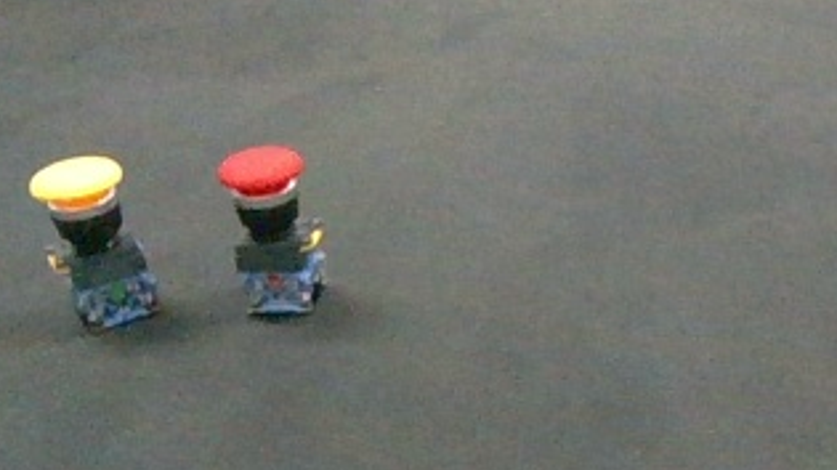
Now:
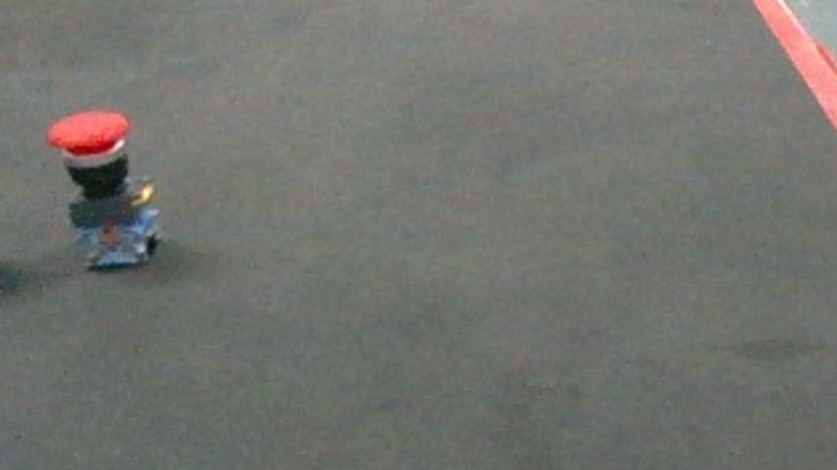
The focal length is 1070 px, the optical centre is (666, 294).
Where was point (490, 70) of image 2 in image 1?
[672, 100]
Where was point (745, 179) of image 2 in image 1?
out of view
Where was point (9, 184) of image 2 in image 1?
[174, 212]
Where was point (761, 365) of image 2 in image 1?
out of view
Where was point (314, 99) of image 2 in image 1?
[487, 125]
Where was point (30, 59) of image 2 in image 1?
[200, 66]
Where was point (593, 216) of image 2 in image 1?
[798, 286]
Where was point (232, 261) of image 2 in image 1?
[401, 317]
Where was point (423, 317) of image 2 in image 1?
[613, 404]
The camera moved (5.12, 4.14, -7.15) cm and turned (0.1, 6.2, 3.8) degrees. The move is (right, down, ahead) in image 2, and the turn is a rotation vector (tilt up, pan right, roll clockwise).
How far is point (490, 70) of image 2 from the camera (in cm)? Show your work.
Same point in image 1: (672, 100)
Lens distortion: small
With the camera's turn undone = (672, 100) rotated by (-0.1, -6.2, -3.8) degrees = (543, 105)
Shift in x = 543 - 490 = 53 px
Pixels from centre = 543 - 666 = -123 px
Depth = (focal length · move right - pixels from centre · move ahead) / shift = (1070 · 5.12 - (-123) · (-7.15)) / 53 = (5478.4 - 879.45) / 53 = 4598.95 / 53 = 86.8 cm
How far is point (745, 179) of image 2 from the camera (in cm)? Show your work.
Same point in image 1: out of view, so can't triangulate
Depth by eye ≈ 69.5 cm
